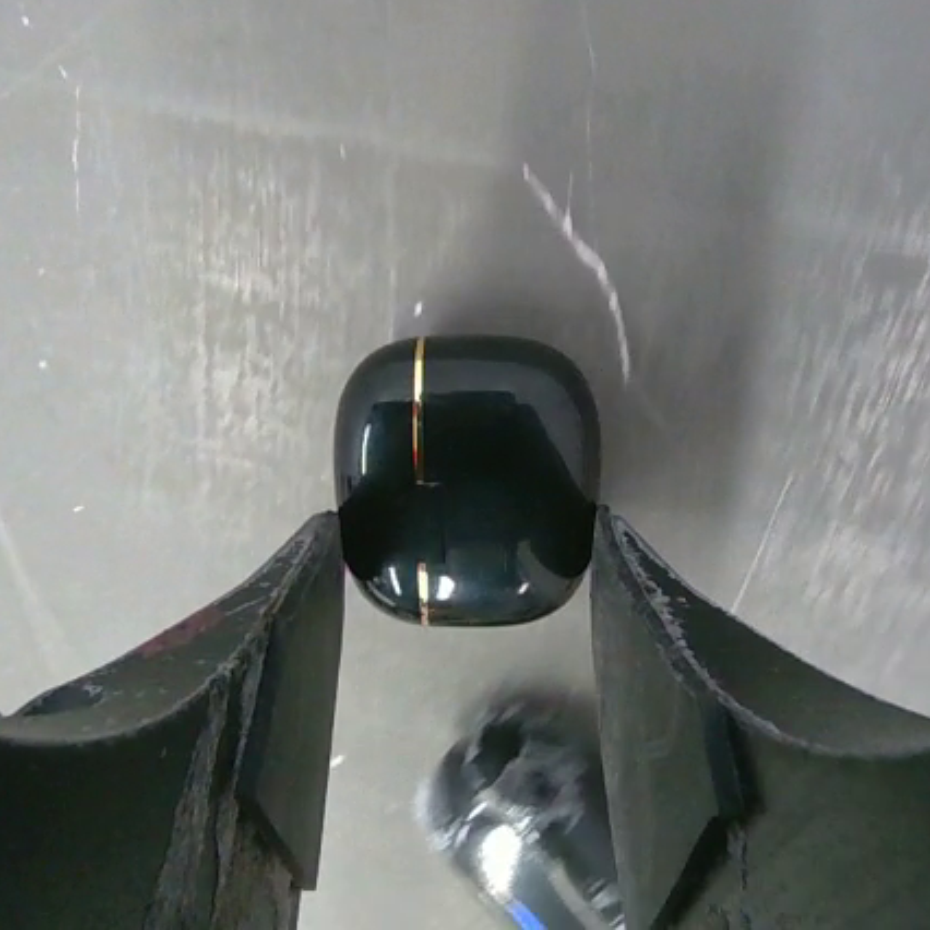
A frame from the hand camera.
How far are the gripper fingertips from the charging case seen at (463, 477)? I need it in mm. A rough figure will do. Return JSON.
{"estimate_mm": 12}
